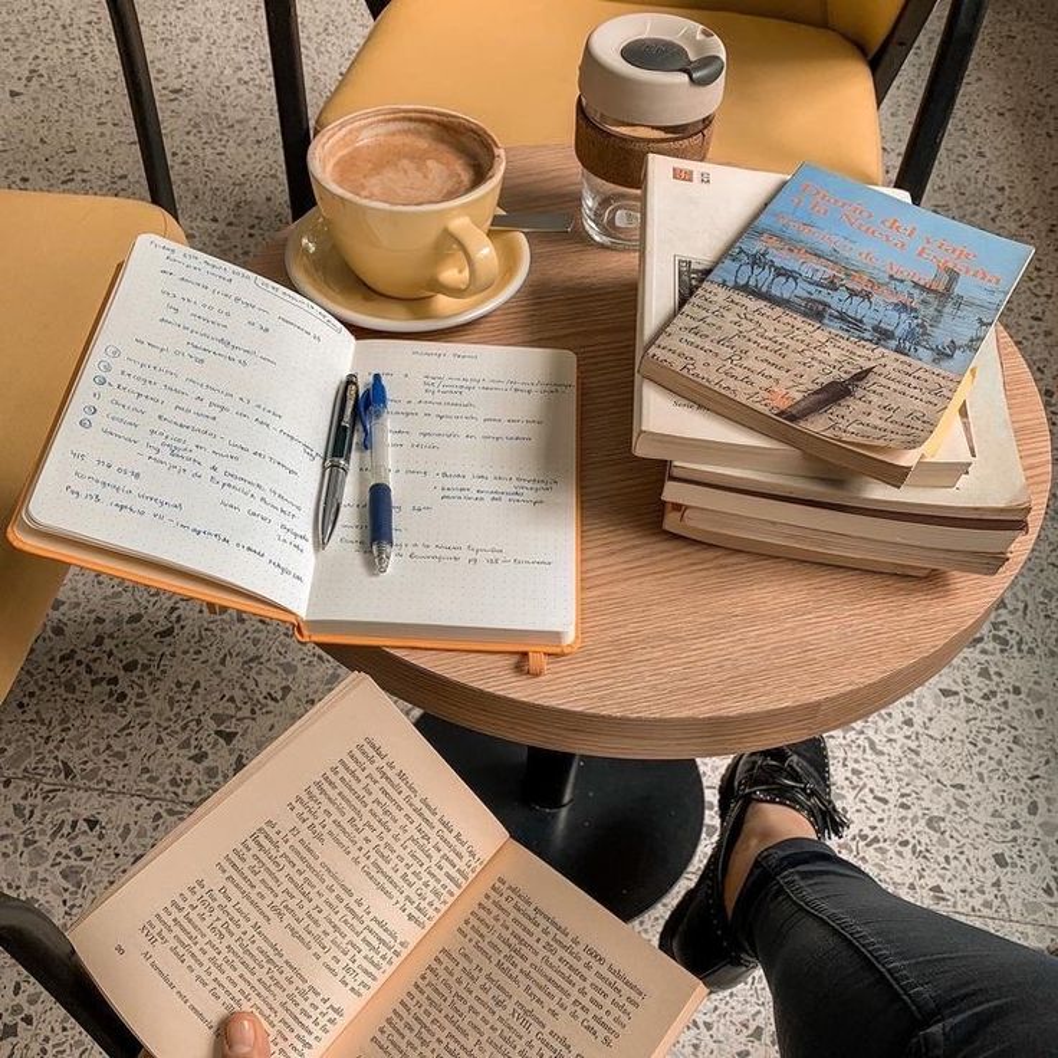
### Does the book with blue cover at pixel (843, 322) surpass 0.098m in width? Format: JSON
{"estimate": true}

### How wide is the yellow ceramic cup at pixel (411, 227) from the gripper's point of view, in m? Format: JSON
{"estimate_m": 0.110}

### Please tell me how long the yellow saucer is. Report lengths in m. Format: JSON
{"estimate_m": 0.119}

